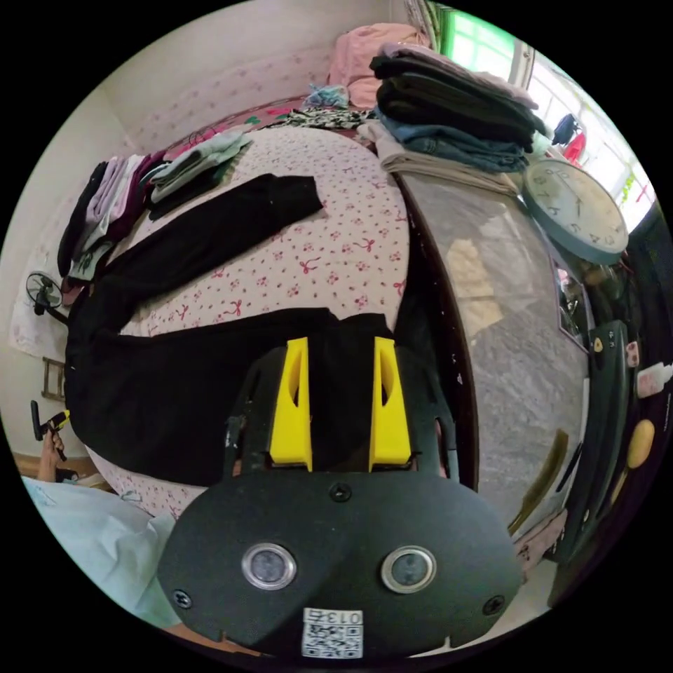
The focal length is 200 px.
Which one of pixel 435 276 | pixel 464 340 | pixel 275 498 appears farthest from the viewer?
pixel 435 276

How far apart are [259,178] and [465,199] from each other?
40.4 cm

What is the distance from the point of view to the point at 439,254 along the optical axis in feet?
0.769

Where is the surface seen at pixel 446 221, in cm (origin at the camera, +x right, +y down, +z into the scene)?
(17.2, -18.8, 24.8)

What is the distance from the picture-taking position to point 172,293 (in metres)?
0.276

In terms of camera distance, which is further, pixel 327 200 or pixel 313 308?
pixel 327 200

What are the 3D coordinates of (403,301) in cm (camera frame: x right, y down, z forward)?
(8.8, -5.4, 25.3)

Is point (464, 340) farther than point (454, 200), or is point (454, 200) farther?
point (454, 200)

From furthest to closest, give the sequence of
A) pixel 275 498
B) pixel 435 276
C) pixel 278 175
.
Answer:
pixel 278 175 > pixel 435 276 > pixel 275 498

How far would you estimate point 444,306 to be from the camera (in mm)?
242

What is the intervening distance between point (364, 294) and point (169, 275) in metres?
0.349

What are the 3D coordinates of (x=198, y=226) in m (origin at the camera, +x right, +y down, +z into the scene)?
(-0.268, -0.220, 0.281)

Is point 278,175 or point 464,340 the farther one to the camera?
point 278,175

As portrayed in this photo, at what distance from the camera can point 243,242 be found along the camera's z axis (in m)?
0.273

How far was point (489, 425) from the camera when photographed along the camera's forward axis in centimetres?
17.7

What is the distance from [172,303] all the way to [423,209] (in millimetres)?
456

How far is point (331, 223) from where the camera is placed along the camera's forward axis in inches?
11.25

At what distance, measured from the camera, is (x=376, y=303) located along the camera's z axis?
0.806ft

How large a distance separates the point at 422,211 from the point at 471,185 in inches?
7.49

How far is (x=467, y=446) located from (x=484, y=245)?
293 mm

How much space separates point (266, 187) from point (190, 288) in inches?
8.98

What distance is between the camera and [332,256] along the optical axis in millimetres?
268

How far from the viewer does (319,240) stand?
0.277 meters
